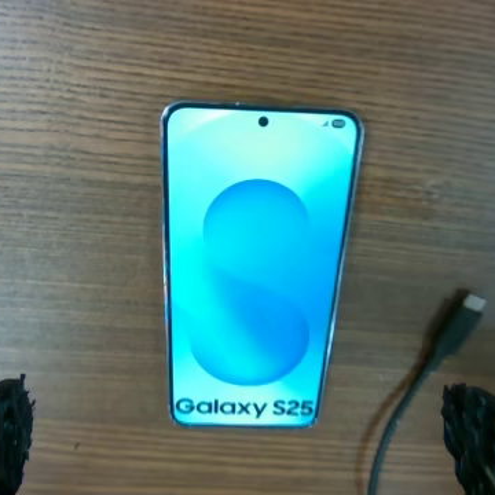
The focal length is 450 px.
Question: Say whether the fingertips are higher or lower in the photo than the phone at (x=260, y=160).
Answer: lower

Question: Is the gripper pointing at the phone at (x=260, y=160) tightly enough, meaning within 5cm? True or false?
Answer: true

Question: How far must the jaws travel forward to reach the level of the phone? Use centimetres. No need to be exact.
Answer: about 9cm

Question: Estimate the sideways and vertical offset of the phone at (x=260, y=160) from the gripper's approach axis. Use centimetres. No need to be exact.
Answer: right by 1cm; up by 3cm

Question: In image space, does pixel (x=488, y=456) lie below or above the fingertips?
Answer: below

